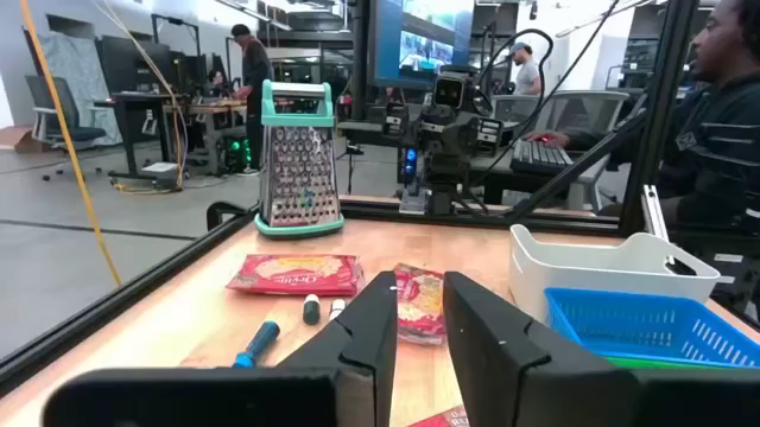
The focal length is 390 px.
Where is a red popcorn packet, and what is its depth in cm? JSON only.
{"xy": [286, 274], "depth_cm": 50.3}
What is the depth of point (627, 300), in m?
0.39
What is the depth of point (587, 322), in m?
0.40
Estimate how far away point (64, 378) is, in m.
0.33
